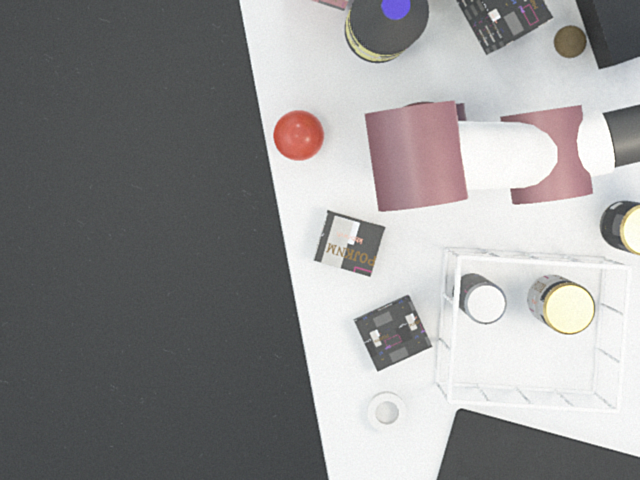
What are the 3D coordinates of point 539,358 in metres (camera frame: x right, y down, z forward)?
(0.294, 0.159, 1.823)

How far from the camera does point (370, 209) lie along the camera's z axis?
180.5 cm

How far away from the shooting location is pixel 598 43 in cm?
175.2

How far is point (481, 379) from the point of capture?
1824mm

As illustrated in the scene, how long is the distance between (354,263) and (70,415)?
42.69 inches

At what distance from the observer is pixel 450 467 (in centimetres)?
181.8

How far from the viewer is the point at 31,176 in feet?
8.660

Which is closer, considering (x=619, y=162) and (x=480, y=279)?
(x=619, y=162)

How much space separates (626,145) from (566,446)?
1.518 ft

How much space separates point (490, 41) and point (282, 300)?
106.2 cm

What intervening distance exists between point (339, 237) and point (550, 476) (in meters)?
0.429

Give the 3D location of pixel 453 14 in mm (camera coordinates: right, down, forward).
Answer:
(175, -296, 1791)

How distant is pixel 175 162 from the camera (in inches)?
104.09

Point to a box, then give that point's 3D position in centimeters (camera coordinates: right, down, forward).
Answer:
(349, 243), at (3.9, 0.5, 178.0)

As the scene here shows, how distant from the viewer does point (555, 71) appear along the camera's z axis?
5.901ft

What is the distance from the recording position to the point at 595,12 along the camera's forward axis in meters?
1.712

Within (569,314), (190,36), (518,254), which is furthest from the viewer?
(190,36)

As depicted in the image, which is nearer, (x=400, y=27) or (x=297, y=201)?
(x=400, y=27)
